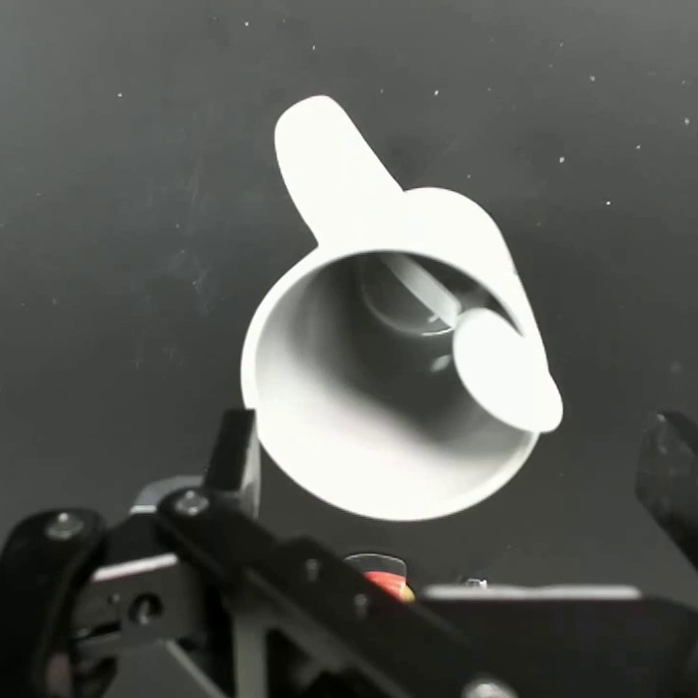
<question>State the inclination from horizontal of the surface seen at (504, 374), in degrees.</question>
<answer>56</answer>
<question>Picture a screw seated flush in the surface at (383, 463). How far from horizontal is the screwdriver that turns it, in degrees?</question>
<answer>2</answer>
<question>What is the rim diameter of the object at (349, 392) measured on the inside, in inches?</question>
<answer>3.1</answer>
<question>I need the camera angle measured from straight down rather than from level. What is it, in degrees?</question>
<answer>25</answer>
